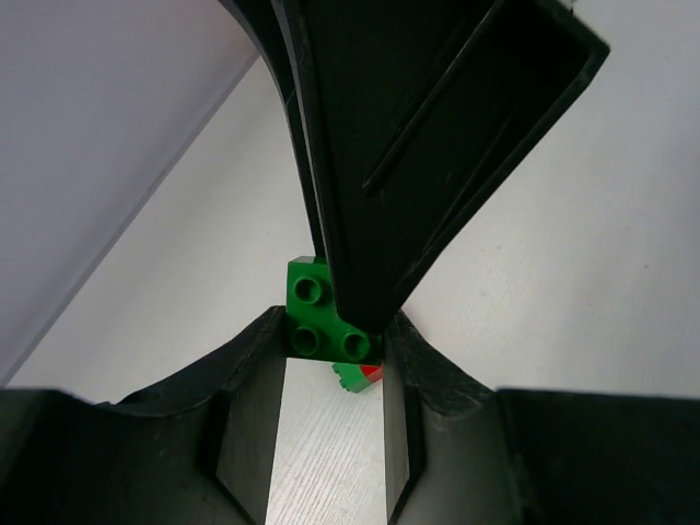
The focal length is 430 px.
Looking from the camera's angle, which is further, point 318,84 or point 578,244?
point 578,244

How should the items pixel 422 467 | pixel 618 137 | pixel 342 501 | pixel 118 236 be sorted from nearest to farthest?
pixel 422 467 → pixel 342 501 → pixel 618 137 → pixel 118 236

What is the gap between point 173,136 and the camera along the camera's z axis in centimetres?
65.9

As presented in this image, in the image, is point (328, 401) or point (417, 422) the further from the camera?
point (328, 401)

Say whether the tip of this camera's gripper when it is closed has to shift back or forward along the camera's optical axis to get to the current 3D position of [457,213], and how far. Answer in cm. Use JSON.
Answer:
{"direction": "back", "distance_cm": 5.3}

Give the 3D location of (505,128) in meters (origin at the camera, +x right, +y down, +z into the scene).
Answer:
(0.035, -0.030, 0.092)

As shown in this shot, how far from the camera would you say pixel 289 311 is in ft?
0.440

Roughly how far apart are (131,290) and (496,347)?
447mm

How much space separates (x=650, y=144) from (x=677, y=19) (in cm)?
19.1

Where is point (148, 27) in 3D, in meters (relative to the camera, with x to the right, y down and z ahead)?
(-0.266, -0.325, 0.569)

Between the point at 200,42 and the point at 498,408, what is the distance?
0.737 m

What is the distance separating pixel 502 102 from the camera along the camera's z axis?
91mm

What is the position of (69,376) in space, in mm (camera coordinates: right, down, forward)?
(-338, 132, 517)

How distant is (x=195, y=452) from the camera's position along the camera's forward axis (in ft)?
0.193

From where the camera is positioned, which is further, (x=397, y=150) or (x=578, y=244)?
(x=578, y=244)

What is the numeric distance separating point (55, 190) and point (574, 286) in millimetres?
619

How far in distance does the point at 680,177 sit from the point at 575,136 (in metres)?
0.109

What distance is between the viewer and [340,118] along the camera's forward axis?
89 millimetres

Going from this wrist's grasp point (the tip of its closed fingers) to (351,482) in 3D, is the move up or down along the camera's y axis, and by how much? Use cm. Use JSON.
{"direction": "down", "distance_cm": 17.5}

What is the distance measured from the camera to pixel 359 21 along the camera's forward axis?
0.277 feet

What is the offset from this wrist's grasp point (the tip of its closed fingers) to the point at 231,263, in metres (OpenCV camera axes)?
(-0.135, -0.024, 0.375)

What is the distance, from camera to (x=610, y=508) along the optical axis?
0.098 ft

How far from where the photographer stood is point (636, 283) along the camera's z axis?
38.8cm

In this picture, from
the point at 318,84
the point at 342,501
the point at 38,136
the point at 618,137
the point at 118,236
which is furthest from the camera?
the point at 118,236

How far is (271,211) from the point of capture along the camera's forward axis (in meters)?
0.543

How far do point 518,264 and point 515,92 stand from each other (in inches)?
14.31

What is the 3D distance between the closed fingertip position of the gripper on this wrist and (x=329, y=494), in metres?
0.297
